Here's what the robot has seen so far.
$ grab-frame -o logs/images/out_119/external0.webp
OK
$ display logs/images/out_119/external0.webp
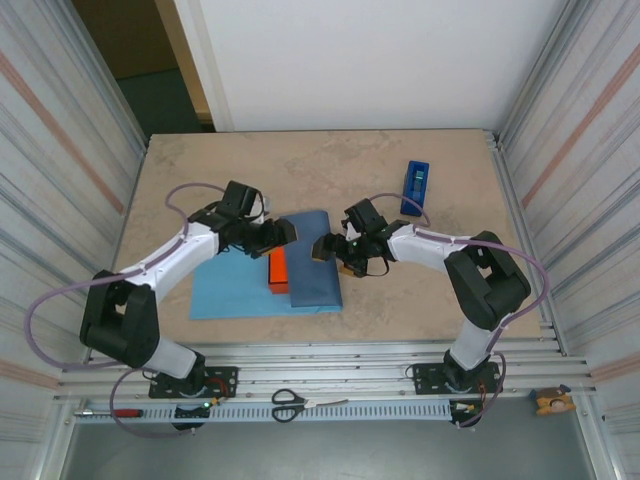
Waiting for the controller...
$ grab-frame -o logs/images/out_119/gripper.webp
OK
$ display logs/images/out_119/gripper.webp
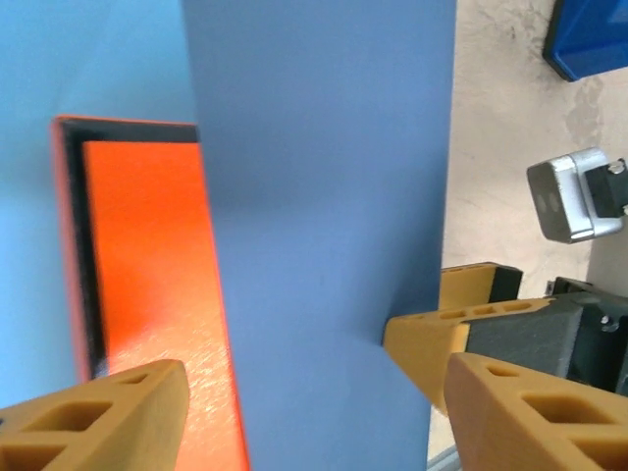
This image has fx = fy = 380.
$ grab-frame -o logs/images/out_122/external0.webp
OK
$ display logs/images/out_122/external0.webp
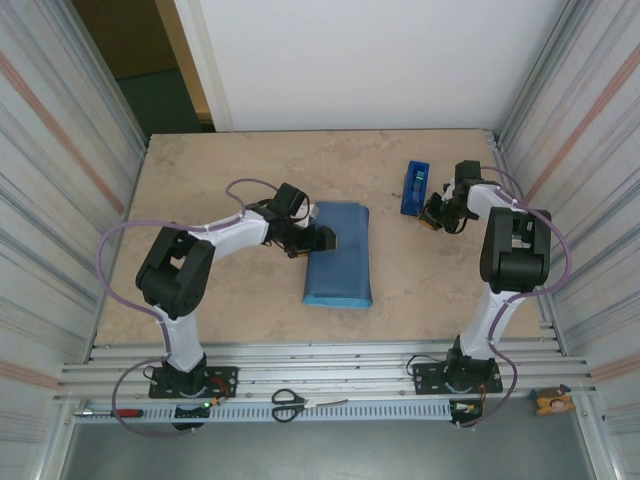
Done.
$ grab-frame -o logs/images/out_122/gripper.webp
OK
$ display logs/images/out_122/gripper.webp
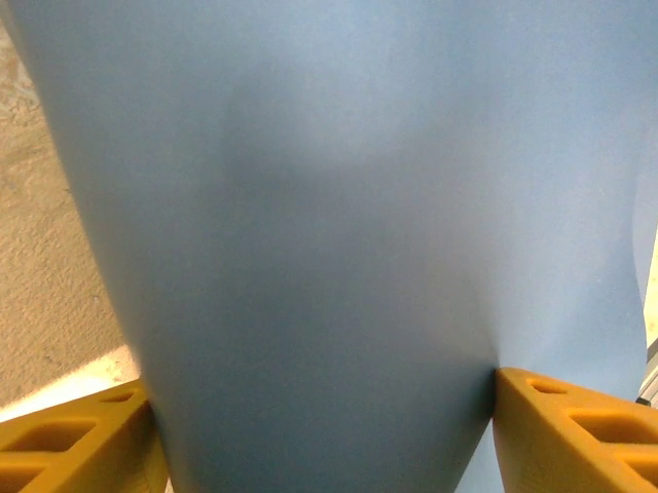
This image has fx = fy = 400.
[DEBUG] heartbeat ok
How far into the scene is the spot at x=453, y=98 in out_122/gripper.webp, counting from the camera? 6.8 centimetres
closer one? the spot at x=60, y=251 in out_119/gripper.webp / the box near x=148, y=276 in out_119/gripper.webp the box near x=148, y=276 in out_119/gripper.webp
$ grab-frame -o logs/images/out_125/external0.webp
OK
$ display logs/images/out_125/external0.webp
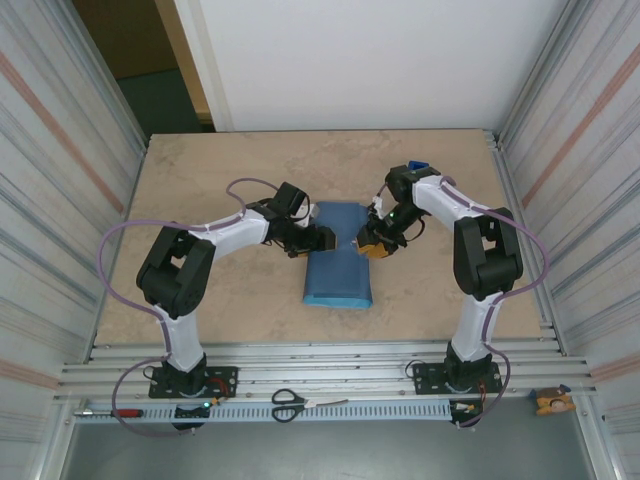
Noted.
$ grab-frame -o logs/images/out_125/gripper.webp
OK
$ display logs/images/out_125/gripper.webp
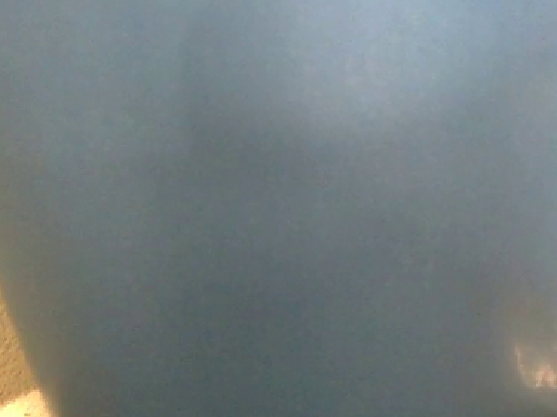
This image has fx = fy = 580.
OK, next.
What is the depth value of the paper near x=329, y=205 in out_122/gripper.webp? 6.3 centimetres
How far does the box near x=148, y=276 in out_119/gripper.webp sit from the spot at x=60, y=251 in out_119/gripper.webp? 7.3 centimetres
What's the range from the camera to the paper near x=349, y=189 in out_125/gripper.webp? 6.3 centimetres
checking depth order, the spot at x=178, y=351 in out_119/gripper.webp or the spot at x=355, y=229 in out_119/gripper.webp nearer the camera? the spot at x=178, y=351 in out_119/gripper.webp
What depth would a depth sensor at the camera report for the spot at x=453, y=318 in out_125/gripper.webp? 6.9 centimetres
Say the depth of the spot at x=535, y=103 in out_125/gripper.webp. 6.7 centimetres
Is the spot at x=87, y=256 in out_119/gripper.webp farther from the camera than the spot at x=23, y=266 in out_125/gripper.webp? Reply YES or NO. YES
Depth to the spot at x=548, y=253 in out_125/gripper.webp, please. 7.2 centimetres
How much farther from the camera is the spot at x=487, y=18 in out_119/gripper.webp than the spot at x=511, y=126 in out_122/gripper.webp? 20.9 centimetres
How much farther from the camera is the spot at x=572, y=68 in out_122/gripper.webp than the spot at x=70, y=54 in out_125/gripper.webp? 2.1 centimetres
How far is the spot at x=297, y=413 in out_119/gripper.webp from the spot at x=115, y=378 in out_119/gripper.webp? 8.5 centimetres
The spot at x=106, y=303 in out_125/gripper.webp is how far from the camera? 6.2 centimetres
